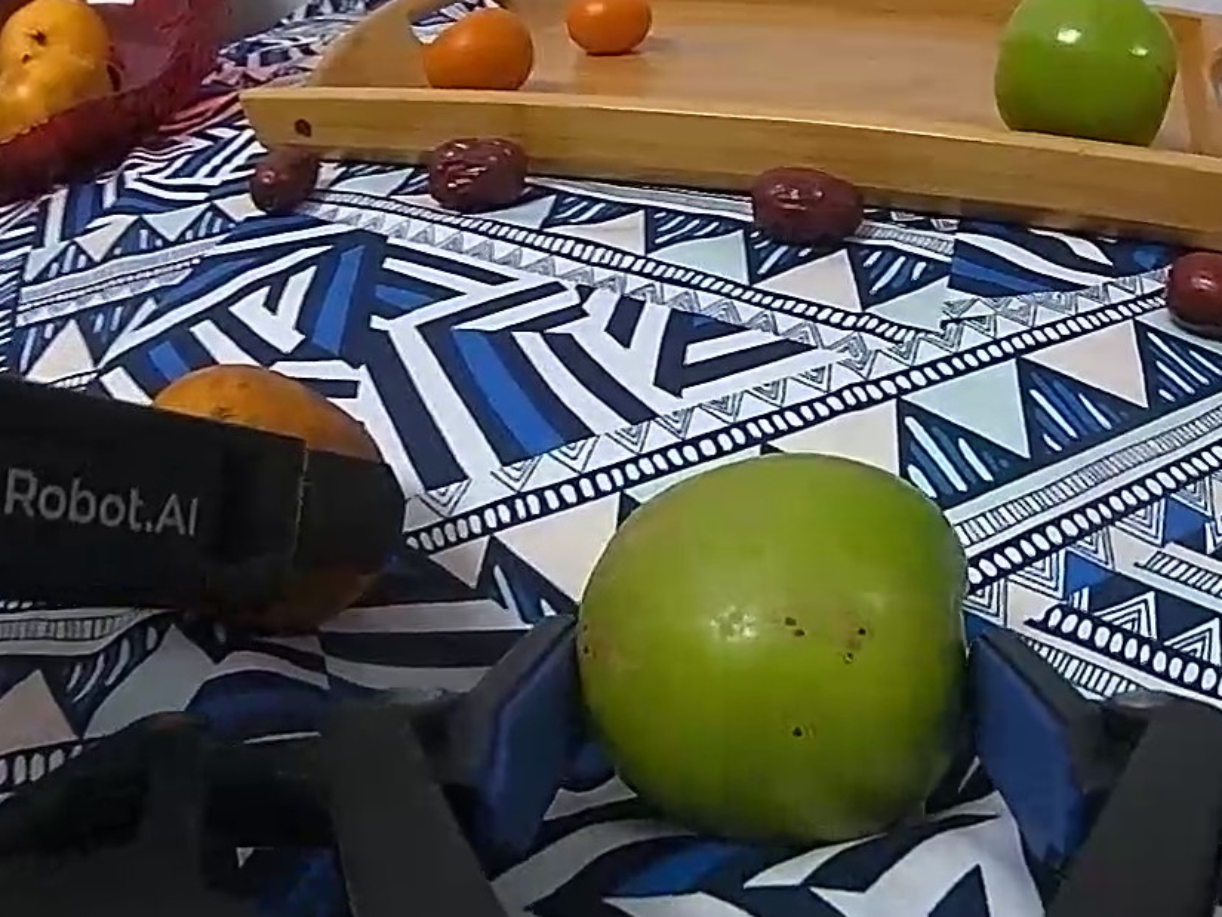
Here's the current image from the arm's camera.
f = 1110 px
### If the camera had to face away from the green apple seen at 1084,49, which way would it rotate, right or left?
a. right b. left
b. left

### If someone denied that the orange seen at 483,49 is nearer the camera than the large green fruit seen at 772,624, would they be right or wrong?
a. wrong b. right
b. right

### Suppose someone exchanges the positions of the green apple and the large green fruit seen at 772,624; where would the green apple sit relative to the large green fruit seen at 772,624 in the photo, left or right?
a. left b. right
a. left

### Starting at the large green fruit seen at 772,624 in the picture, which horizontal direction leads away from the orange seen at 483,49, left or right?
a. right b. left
a. right

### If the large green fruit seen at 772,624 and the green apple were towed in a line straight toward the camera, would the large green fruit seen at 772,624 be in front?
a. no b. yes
b. yes

